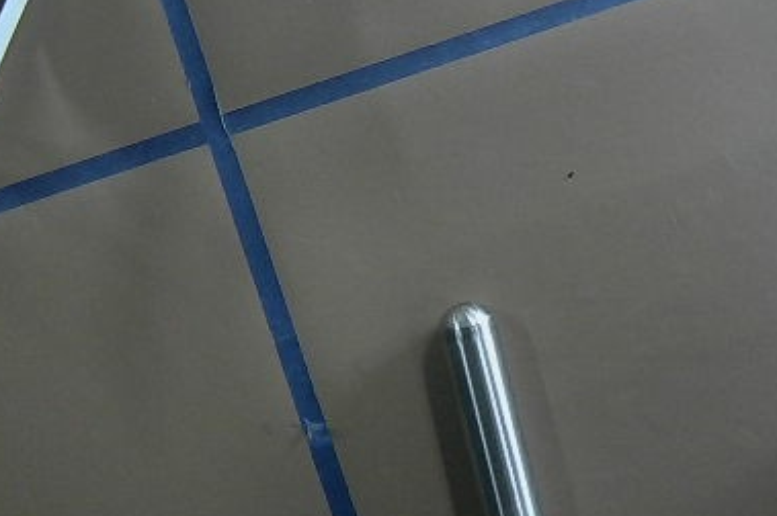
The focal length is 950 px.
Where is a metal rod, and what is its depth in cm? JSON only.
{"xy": [470, 334], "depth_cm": 38.7}
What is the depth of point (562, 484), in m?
0.401
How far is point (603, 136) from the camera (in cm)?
40.7
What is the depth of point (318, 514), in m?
0.397
